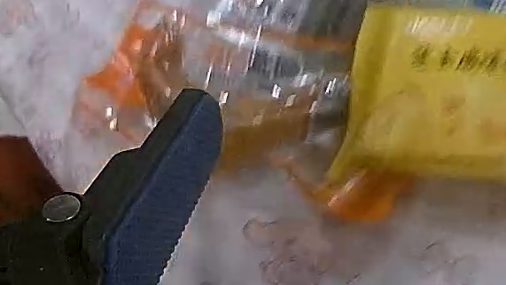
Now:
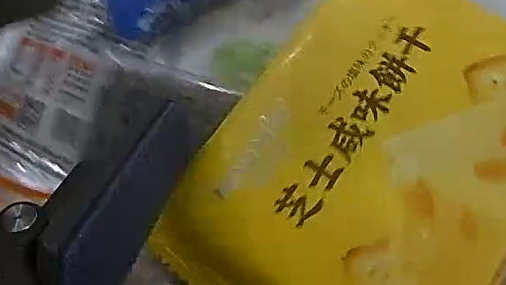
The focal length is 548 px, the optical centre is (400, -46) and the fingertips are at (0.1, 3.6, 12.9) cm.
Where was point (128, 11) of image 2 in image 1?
out of view
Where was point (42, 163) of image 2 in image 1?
[269, 31]
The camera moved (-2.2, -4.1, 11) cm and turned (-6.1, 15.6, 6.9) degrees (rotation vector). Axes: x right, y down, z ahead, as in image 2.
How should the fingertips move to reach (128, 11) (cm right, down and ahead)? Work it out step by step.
Match in image 1: out of view, so can't triangulate
Depth ~ 15.5 cm
Right of the camera ~ -8.5 cm
Down from the camera ~ 1.8 cm
Offset = (right, down, depth) - fingertips = (-8.5, 1.8, 15.5) - (0.1, 3.6, 12.9) = (-8.6, -1.8, 2.6) cm
If I closed now, would that point be between the fingertips? no
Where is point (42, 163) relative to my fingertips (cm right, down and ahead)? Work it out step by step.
Match in image 1: (269, 31)
Lens distortion: too large to triangulate
Depth ~ 13.3 cm
Right of the camera ~ -11.0 cm
Down from the camera ~ 6.4 cm
Offset = (right, down, depth) - fingertips = (-11.0, 6.4, 13.3) - (0.1, 3.6, 12.9) = (-11.1, 2.8, 0.4) cm
If I closed now, would that point be between the fingertips? no
